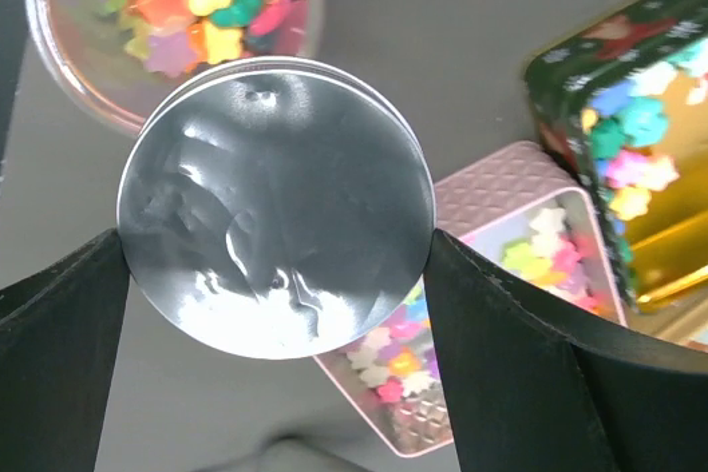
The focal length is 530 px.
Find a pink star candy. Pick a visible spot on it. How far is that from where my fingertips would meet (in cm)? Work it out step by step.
Where the fingertips would meet: at (279, 241), depth ≈ 14.9 cm
Pink star candy: at (628, 166), depth ≈ 29.6 cm
Forward = object depth - fingertip depth = 29.6 - 14.9 = 14.7 cm
Right of the fingertips ≈ 19.5 cm
Down from the fingertips ≈ -2.2 cm
Straight-line distance = √(forward² + right² + down²) = √(14.7² + 19.5² + (-2.2)²) = 24.5 cm
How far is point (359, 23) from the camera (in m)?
0.255
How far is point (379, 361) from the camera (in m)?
0.369
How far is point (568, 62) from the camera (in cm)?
25.2
